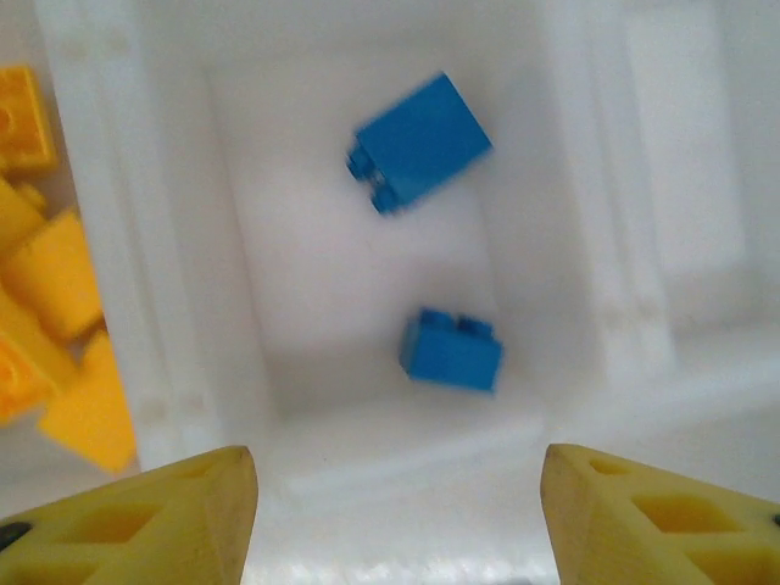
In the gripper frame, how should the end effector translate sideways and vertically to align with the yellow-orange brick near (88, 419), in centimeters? Left 10.1 cm and down 3.3 cm.
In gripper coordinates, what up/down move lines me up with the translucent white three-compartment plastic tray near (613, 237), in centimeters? Up 3.0 cm.
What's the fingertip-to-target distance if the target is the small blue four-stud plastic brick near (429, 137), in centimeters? 11.0 cm.
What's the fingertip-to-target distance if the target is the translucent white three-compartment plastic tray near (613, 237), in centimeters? 8.2 cm.
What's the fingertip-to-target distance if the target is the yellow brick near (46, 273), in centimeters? 13.0 cm.
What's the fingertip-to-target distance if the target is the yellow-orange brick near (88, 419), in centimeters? 11.8 cm.
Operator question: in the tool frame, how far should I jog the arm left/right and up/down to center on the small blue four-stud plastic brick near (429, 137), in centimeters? Right 1.1 cm and up 4.9 cm.
